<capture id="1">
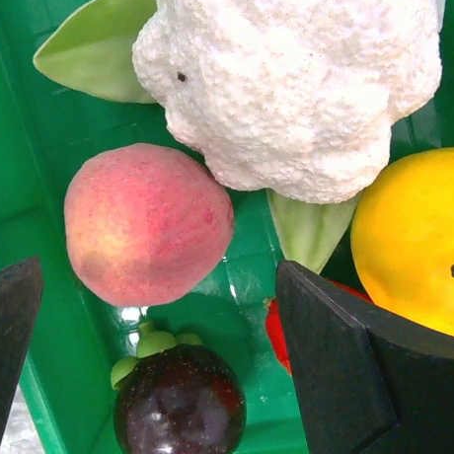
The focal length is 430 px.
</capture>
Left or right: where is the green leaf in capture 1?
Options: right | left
left
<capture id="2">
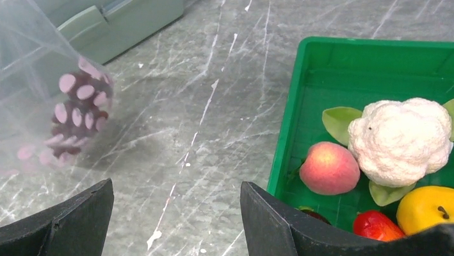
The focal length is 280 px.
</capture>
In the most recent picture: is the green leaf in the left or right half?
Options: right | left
right
